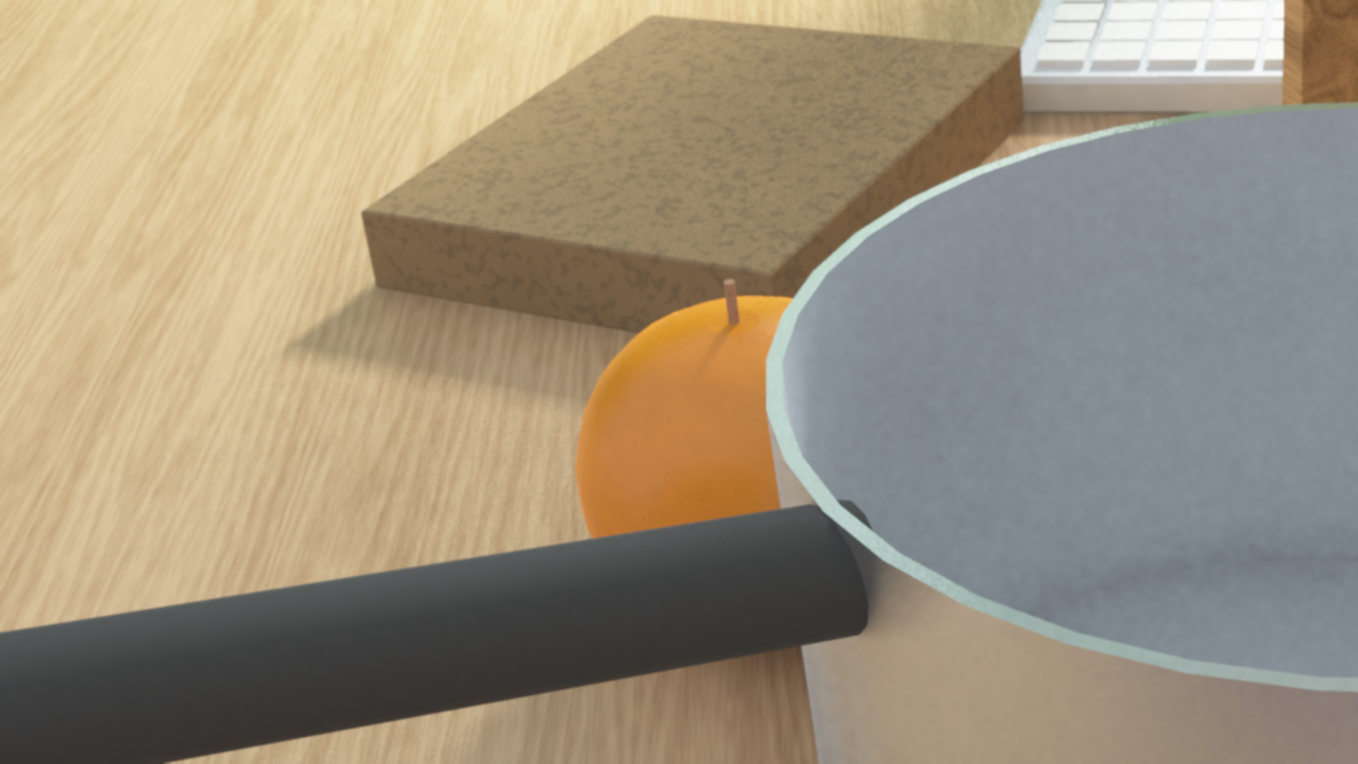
Could you estimate how far point [412, 196] is from the camera in mm? Leave out the unit.
Answer: 697
Could you estimate how far the box located at [692, 169] is from the camera in mm? Leave out the unit.
Answer: 689
Could you estimate how far point [23, 449] is from the camera in mm? Leave out the unit.
Answer: 640
Could you estimate how far point [1093, 681] is from the camera in mm? Leave out the unit.
Answer: 310
Could you estimate how far point [1176, 561] is from the camera in mm? Leave out the unit.
Answer: 510
Could you estimate how far point [1219, 159] is from the camera in mm? Leave out the unit.
Answer: 465
